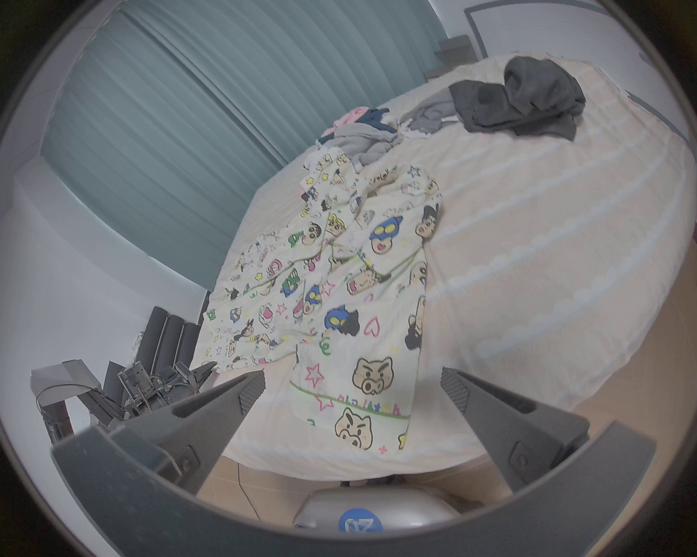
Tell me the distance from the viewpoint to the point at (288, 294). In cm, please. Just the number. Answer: 33
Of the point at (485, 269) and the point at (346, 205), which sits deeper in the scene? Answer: point at (346, 205)
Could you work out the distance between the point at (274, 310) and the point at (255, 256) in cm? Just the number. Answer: 29
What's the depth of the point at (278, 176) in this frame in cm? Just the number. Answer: 106
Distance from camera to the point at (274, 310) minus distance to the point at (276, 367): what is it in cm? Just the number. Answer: 8
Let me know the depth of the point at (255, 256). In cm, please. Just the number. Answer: 54
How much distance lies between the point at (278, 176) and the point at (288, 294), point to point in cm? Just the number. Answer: 105
